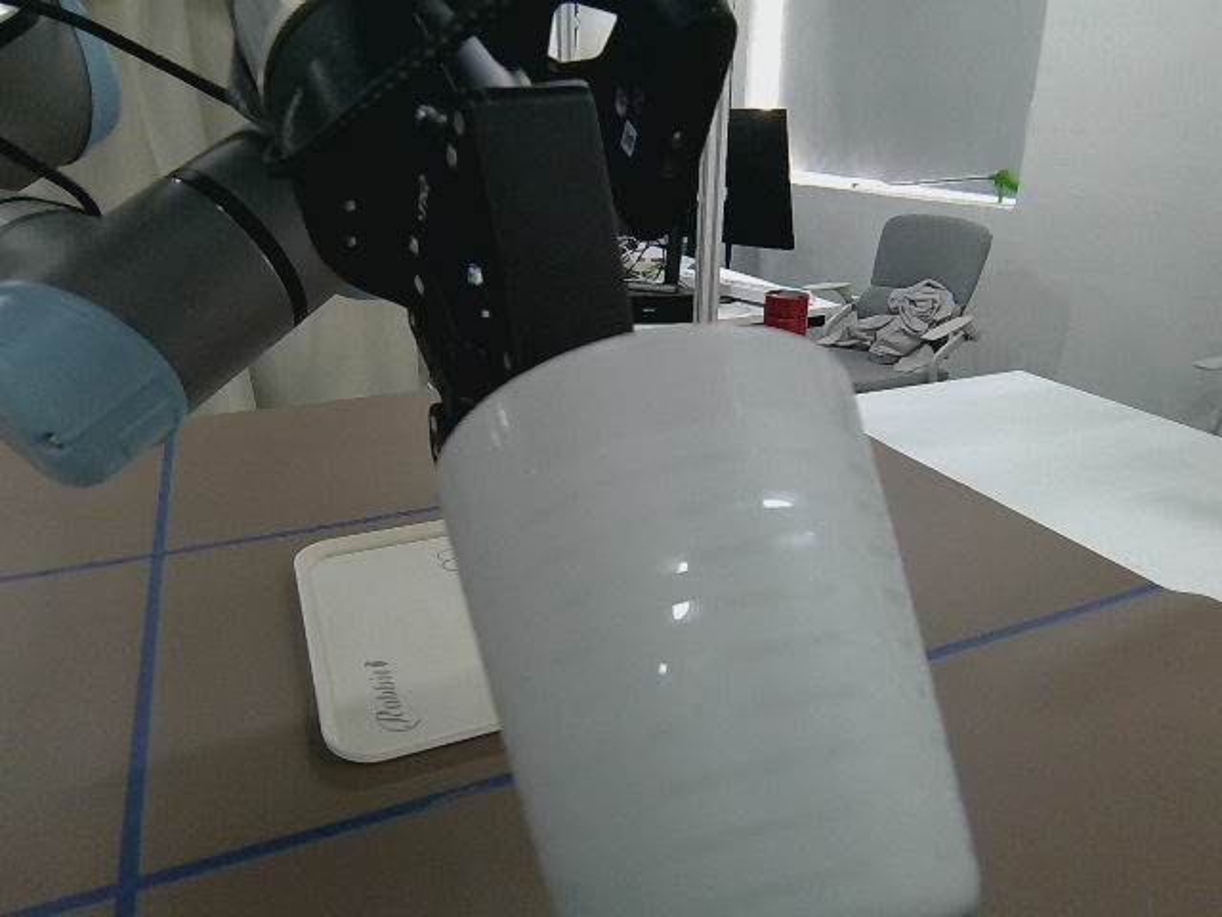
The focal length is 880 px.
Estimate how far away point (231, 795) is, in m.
0.532
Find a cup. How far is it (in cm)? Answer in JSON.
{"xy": [684, 587], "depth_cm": 14.8}
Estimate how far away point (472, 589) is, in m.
0.176
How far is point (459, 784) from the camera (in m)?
0.541
